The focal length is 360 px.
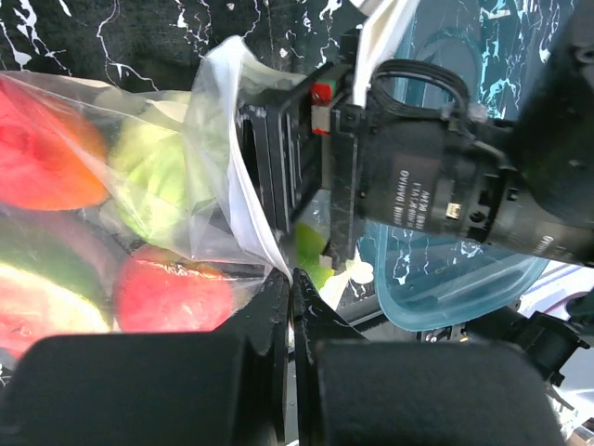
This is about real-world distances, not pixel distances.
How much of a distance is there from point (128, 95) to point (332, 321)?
22.2 centimetres

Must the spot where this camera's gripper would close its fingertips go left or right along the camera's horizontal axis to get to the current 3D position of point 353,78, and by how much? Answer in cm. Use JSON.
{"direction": "right", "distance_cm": 2.4}

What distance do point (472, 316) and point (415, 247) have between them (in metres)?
0.09

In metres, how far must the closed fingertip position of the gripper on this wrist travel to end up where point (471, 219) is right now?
0.08

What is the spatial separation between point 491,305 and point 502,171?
29.7 centimetres

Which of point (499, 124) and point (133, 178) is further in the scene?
point (133, 178)

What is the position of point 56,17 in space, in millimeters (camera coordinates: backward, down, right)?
(-213, -124, -144)

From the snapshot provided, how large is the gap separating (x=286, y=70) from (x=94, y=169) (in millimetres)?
159

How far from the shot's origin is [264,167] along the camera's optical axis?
131mm

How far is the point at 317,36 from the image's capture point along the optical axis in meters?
0.29

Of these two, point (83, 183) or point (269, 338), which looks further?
point (83, 183)

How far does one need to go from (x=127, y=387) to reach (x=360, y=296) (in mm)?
390

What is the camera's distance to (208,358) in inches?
1.32

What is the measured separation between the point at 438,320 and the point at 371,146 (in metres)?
0.25

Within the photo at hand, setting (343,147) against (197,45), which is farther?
(197,45)

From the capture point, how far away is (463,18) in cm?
34.0

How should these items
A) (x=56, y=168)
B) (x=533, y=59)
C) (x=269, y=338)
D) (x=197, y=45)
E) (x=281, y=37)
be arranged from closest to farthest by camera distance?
(x=269, y=338) → (x=56, y=168) → (x=197, y=45) → (x=281, y=37) → (x=533, y=59)

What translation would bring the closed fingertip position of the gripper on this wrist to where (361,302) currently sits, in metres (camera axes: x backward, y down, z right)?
(-0.262, 0.067, 0.074)

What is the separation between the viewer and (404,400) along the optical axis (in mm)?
32

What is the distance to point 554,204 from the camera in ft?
0.40

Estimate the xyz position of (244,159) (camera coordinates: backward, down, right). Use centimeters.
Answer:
(-13.7, -2.5, -2.0)

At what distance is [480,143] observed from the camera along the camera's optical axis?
0.477 feet

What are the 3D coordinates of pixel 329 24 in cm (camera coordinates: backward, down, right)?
(-28.6, -16.1, 2.4)

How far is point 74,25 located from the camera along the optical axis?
218mm

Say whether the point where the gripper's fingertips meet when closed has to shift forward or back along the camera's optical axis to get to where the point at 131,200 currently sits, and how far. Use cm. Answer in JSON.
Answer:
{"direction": "forward", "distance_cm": 7.1}

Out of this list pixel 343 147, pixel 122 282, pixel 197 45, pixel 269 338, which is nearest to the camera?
pixel 269 338

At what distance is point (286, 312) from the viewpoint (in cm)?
9.9
